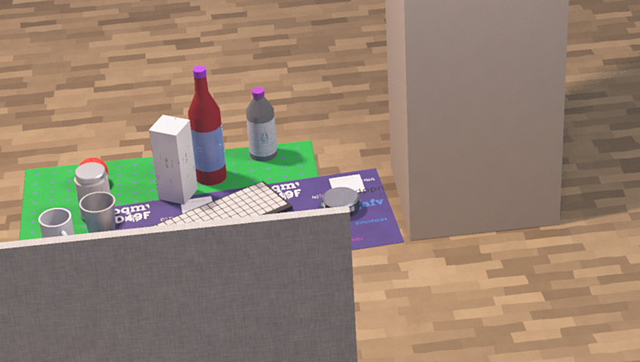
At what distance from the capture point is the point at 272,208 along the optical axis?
362.7 centimetres

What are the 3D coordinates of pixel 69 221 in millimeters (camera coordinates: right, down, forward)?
(-559, 90, 3487)

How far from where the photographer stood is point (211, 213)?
3623 millimetres

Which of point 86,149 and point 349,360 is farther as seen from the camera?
point 86,149

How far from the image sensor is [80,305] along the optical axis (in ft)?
10.067

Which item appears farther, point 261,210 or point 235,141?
point 235,141

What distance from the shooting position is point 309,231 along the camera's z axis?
302.8 centimetres

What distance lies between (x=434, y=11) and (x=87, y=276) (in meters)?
1.739

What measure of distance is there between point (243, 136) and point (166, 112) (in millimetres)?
335

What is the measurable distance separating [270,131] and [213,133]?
170 mm

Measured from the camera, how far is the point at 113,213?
3.552 m

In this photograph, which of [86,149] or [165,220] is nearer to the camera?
[165,220]

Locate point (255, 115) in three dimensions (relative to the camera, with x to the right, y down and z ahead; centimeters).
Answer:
(-15.5, -15.6, 375.0)

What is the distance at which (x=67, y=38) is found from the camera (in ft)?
19.983

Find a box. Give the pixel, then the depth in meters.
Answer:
(173,159), 3.618 meters

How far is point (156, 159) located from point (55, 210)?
270 millimetres

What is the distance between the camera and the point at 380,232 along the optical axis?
3552 mm

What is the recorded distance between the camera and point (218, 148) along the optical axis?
3702 millimetres
